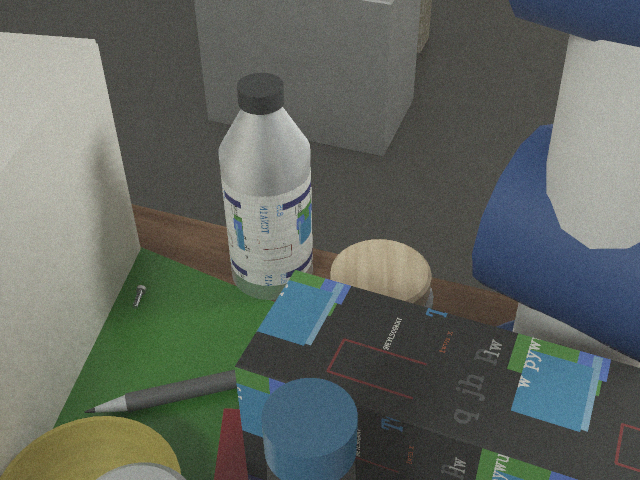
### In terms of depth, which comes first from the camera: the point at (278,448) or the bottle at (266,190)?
point at (278,448)

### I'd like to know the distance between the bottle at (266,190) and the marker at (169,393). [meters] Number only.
0.147

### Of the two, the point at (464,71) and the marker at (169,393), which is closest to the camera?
marker at (169,393)

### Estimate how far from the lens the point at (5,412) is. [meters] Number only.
0.467

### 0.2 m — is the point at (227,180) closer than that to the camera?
no

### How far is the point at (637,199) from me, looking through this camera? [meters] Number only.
0.359

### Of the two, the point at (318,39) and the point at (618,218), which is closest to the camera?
point at (618,218)

